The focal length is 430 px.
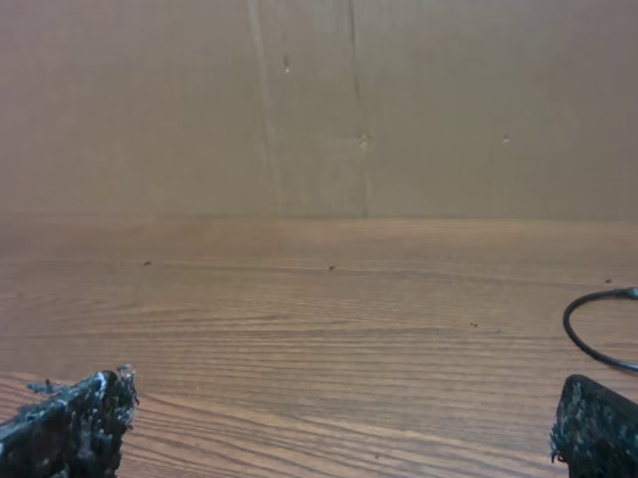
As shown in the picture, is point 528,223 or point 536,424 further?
point 528,223

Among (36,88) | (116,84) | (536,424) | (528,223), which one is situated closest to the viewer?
(536,424)

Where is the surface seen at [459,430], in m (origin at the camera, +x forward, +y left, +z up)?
(0.293, -0.098, -0.134)

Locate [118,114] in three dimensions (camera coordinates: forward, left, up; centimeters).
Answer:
(72.8, 32.6, 20.4)

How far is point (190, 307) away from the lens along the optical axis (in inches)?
19.31

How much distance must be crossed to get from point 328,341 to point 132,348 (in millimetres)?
196

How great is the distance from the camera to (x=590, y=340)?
1.151ft

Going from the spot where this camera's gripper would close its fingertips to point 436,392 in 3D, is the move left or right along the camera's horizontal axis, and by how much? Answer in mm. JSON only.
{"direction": "right", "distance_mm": 84}

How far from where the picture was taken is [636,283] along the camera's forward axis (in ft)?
1.349

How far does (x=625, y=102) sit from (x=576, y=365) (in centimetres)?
34.9

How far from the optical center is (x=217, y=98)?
0.659 metres

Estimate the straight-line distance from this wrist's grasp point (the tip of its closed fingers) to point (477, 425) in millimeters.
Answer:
245

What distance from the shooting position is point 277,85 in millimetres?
619

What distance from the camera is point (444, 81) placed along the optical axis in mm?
544

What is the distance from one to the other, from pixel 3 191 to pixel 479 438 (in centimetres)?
97.9

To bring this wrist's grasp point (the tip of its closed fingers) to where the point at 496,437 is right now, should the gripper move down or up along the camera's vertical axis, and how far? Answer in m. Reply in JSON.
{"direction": "down", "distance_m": 0.100}

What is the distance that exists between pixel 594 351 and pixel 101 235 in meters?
0.711

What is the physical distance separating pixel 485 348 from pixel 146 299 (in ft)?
1.253

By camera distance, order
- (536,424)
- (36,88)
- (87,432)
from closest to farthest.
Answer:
(87,432) → (536,424) → (36,88)

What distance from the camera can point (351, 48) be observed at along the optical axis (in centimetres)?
56.5

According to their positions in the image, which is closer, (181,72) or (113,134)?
(181,72)

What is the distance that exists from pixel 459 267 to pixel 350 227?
189mm

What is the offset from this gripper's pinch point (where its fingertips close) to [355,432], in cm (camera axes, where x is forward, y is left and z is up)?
(21.2, -2.0, -10.4)

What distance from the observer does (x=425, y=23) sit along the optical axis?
524 mm

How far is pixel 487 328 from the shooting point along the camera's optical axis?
385 millimetres

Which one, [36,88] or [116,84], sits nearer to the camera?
[116,84]

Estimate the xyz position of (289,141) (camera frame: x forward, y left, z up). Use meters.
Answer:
(0.649, 0.043, 0.146)
